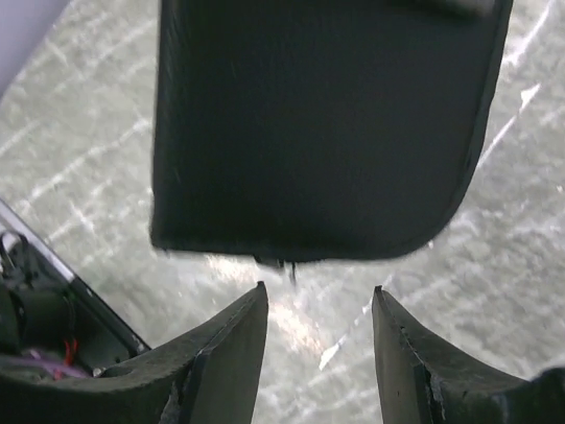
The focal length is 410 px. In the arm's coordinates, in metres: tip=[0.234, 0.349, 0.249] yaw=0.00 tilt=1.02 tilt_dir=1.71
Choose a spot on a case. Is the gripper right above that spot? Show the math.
Case: pixel (325, 125)
Going straight down, the gripper lands at: (386, 301)
Offset right in the image ≈ 0.017 m, after correcting for the viewing angle (in raw pixels, the point is left of the landing spot)
Offset up in the image ≈ 0.041 m
Image right, in the arm's axes = (cos(yaw), sin(yaw)) = (cos(0.00), sin(0.00)) = (1.000, 0.000)
Image up, in the arm's axes = (-sin(yaw), cos(yaw)) = (0.000, 1.000)
Move = offset right × image right + offset up × image up = 0.017 × (1.000, 0.000) + 0.041 × (0.000, 1.000) = (0.017, 0.041) m
Target = tip + move = (0.234, 0.349) + (0.017, 0.041) = (0.251, 0.390) m
Length of the move = √(0.017² + 0.041²) = 0.044 m
Lined up (within 0.02 m)? 0.044 ≥ 0.02, so no
